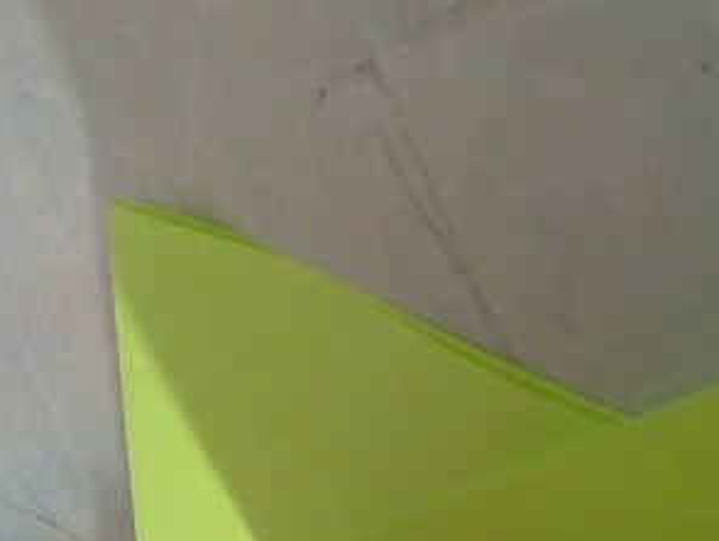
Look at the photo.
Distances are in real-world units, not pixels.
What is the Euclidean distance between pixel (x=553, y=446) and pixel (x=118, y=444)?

I get 6.2 cm.

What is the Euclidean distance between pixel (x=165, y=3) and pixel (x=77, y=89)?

I get 1.7 cm.

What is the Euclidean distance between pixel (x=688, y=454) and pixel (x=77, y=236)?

I get 6.7 cm.

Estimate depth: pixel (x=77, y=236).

It's roughly 10.1 cm from the lens.

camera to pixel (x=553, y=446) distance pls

Maybe 6.5 cm.

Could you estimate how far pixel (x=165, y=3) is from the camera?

It's 7.9 cm away.

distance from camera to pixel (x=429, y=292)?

Pixel (x=429, y=292) sits about 7.0 cm away.

